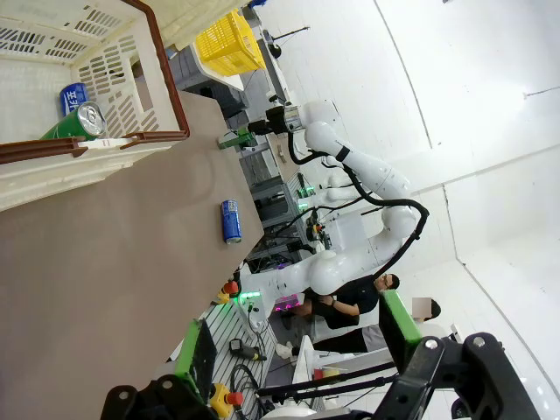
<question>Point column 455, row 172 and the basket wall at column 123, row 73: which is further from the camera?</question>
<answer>point column 455, row 172</answer>
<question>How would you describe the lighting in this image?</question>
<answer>Bright and fairly even.</answer>
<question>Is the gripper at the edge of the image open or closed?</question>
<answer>The gripper is open.</answer>
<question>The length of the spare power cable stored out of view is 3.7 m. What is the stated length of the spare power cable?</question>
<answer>3.7 m.</answer>
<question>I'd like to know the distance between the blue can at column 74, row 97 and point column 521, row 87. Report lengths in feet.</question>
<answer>17.9 ft</answer>
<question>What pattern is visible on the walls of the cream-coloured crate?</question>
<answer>Rows of slotted openings.</answer>
